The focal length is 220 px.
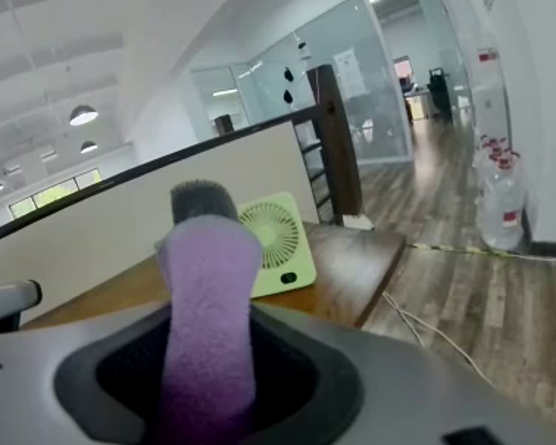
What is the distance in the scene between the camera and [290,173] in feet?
3.51

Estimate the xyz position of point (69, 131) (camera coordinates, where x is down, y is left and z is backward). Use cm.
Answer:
(-206.4, 480.5, -342.6)

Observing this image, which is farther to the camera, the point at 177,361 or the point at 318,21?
the point at 318,21

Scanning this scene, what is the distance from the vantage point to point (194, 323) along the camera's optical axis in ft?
0.25

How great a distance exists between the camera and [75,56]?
204.1 cm

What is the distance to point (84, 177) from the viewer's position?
3941 millimetres

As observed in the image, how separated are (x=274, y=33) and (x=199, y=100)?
1731mm

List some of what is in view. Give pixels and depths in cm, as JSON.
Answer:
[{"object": "purple cloth", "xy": [206, 344], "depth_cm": 7.3}]

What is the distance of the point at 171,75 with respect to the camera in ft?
7.95

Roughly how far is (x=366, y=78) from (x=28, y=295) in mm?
3651

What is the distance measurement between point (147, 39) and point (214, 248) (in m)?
3.70

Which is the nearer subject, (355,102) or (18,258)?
(18,258)

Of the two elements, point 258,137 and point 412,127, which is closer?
point 258,137

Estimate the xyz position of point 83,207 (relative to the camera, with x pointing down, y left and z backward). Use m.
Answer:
(-0.028, 0.545, -0.471)

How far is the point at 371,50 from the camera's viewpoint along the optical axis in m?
2.49

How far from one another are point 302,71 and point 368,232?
12.054ft

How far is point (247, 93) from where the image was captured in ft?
12.34

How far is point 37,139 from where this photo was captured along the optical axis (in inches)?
114.96
